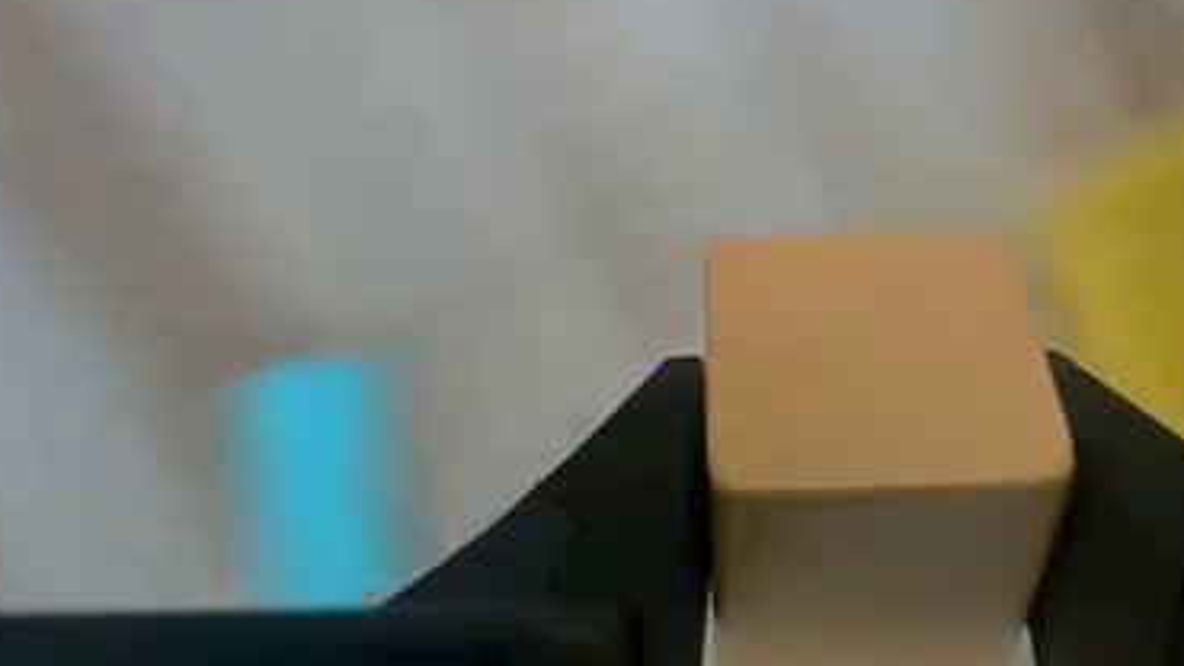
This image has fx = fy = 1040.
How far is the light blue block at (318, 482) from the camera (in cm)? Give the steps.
Physical size ≈ 3.8 cm
Endpoints: (239, 488), (408, 476)
Size in the image = √((408 - 239)² + (488 - 476)²) = 169 px
Distance = focal length × physical size / size in the image = 1040 × 3.8 / 169 = 23.4 cm
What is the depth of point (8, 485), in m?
0.231
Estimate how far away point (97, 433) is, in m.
0.235
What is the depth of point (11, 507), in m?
0.231
